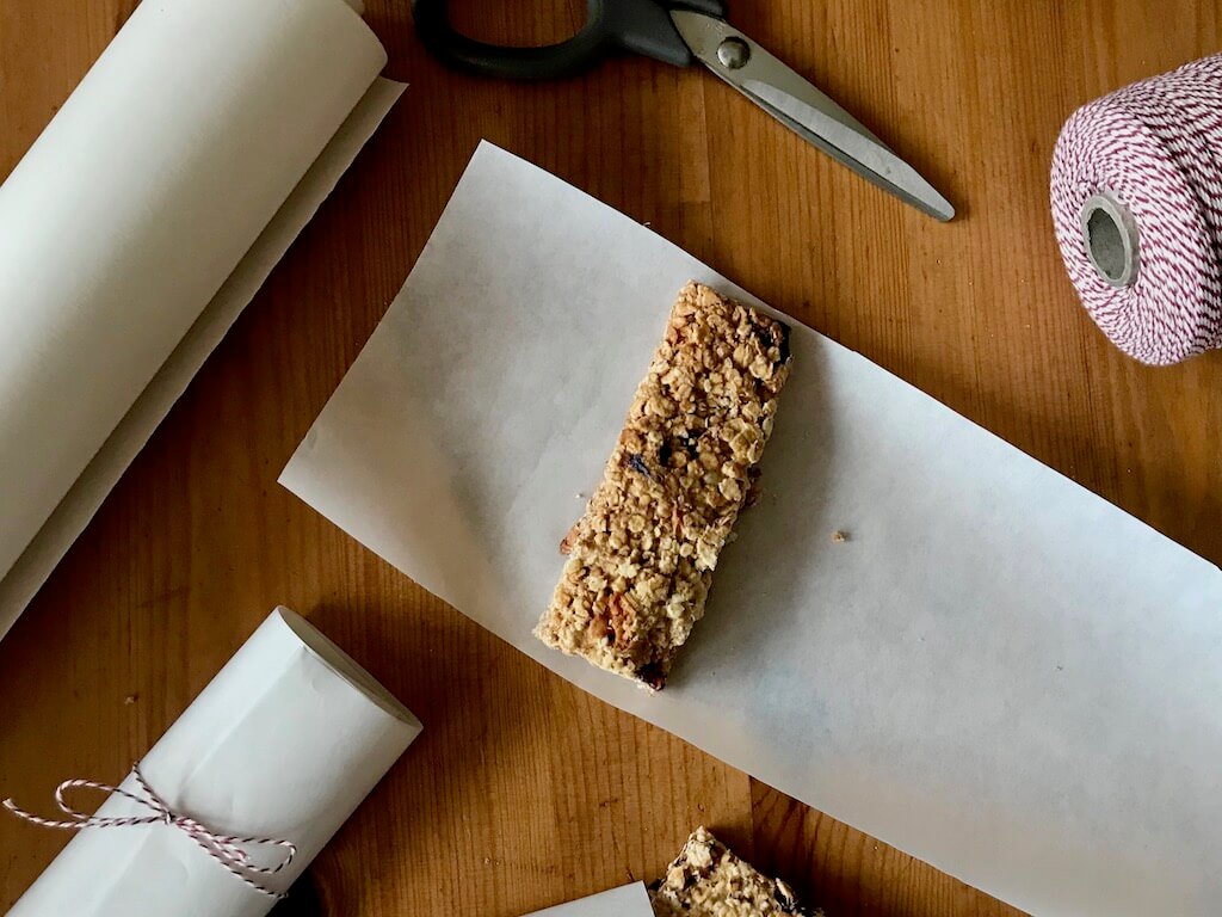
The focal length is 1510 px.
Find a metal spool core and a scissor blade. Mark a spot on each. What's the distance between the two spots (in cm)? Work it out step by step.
Metal spool core: pixel (1111, 239), depth ≈ 39.8 cm
Scissor blade: pixel (806, 108), depth ≈ 41.6 cm
Offset in the image plane ≈ 8.7 cm
Depth offset = 41.6 - 39.8 = 1.8 cm
Straight-line distance = √(offset in the image plane² + depth offset²) = √(8.7² + 1.8²) = 8.9 cm
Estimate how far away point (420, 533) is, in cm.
41.9
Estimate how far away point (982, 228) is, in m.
0.425
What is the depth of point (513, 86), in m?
0.422
